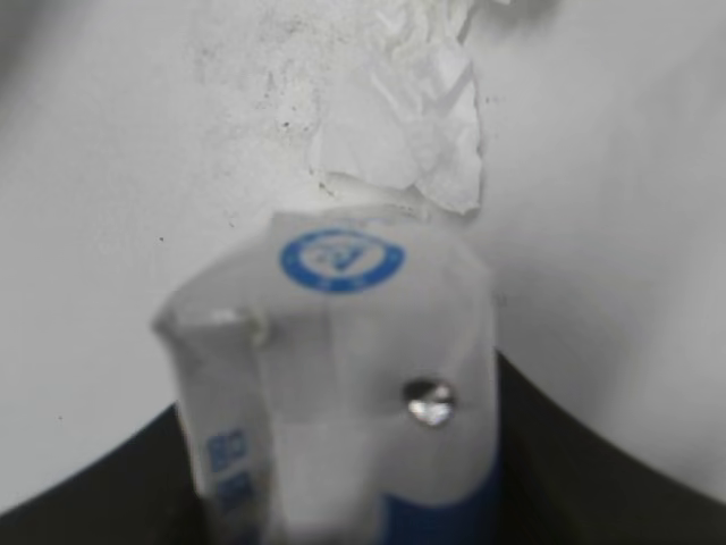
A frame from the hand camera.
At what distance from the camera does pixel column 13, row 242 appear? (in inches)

6.4 in

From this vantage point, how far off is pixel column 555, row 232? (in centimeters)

15.3 cm

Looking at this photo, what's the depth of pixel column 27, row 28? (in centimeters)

15.4 cm

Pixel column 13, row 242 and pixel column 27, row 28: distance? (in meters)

0.060 m

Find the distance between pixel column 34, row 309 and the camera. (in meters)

0.166 m

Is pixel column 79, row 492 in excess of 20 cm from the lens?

no

